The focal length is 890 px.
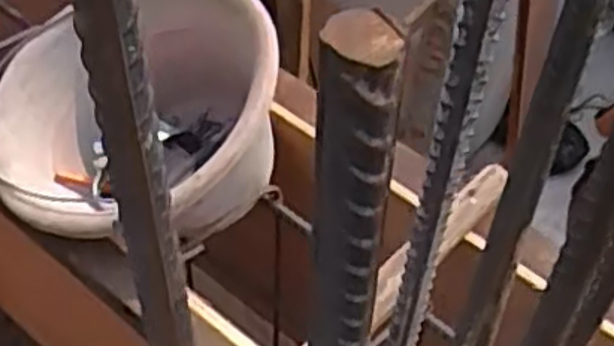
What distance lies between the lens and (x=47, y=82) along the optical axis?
0.826 m

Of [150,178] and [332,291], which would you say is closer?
[332,291]

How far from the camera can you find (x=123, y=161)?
0.731 ft

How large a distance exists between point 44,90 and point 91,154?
0.073m

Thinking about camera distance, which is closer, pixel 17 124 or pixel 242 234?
pixel 17 124

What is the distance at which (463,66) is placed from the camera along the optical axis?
29.1 cm

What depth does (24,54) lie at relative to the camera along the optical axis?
823 mm

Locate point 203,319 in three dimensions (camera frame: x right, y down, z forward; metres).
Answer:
(-0.085, 0.121, 0.748)

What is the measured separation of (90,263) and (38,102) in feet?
0.536

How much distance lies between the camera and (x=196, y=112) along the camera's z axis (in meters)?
0.932

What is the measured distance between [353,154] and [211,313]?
24.62 inches

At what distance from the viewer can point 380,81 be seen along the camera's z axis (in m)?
0.134

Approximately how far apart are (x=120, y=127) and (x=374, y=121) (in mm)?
92

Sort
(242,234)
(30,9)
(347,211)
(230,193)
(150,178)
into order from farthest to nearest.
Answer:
1. (30,9)
2. (242,234)
3. (230,193)
4. (150,178)
5. (347,211)

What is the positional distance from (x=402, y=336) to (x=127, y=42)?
10.22 inches

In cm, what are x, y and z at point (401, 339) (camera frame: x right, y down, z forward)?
(4.4, 7.8, 41.9)

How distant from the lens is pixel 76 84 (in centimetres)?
83.3

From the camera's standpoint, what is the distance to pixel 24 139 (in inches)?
32.10

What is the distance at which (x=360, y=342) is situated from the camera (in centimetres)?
19.1

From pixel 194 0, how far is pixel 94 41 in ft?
2.061

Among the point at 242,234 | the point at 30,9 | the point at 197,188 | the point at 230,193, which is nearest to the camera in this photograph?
the point at 197,188

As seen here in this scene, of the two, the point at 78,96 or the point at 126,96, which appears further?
the point at 78,96

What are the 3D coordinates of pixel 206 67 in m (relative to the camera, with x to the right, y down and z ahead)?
(-0.098, -0.104, 0.882)
